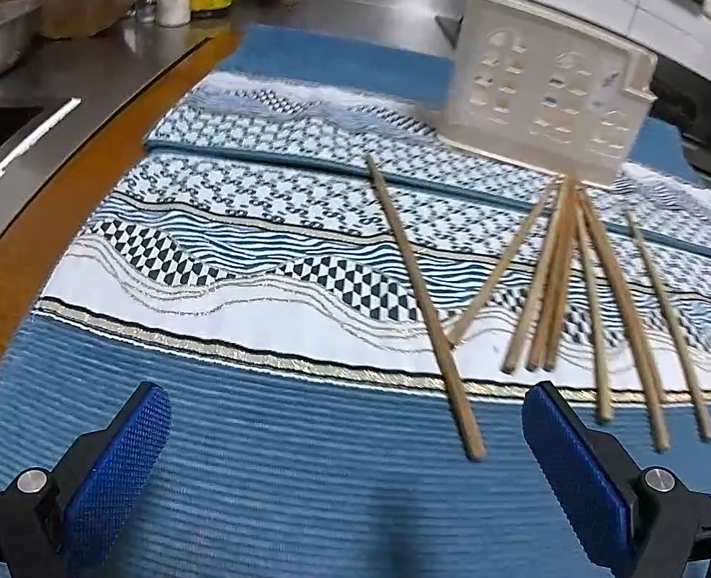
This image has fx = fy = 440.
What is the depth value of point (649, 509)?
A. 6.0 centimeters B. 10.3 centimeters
A
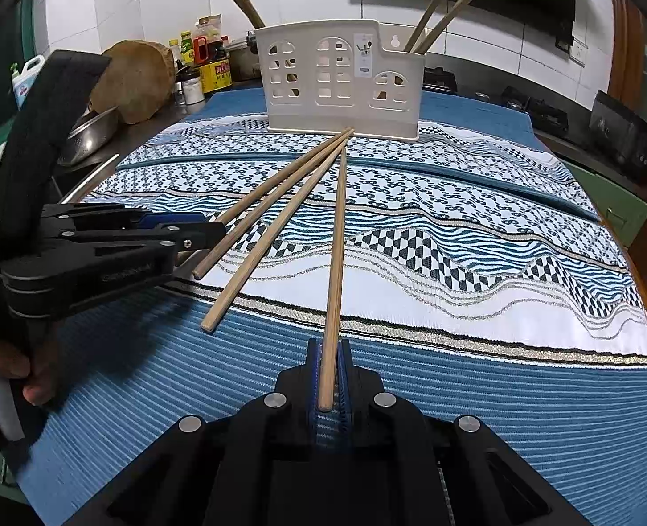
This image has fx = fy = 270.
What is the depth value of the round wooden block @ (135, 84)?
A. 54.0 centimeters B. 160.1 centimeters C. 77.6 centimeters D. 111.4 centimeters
A
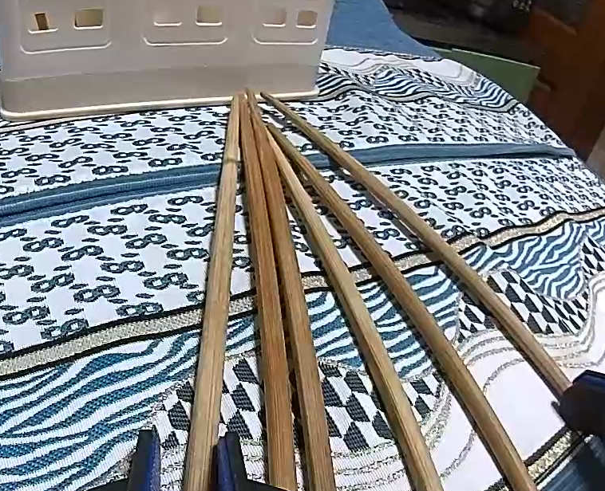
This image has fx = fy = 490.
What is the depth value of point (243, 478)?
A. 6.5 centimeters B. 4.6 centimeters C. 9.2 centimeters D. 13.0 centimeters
C
